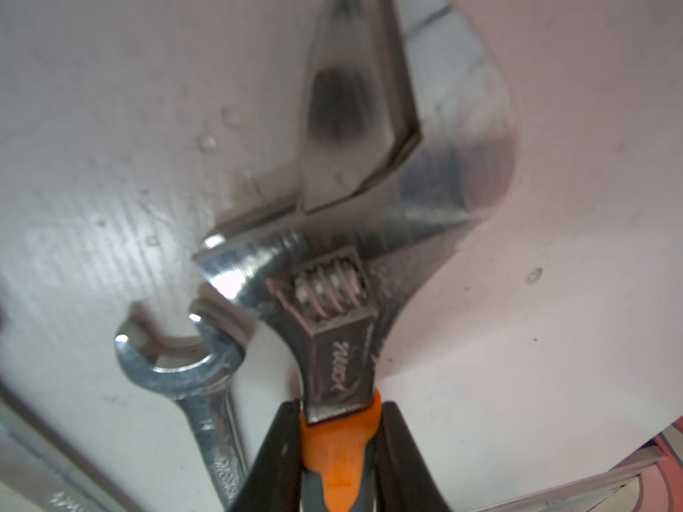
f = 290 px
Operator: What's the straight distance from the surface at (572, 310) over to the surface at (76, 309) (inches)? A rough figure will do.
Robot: approx. 6 in
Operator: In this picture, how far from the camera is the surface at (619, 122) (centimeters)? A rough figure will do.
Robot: approx. 7 cm
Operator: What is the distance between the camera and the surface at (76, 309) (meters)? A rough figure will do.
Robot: approx. 0.06 m
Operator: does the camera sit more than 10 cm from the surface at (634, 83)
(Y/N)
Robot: N
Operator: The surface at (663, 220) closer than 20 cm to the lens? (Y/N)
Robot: Y
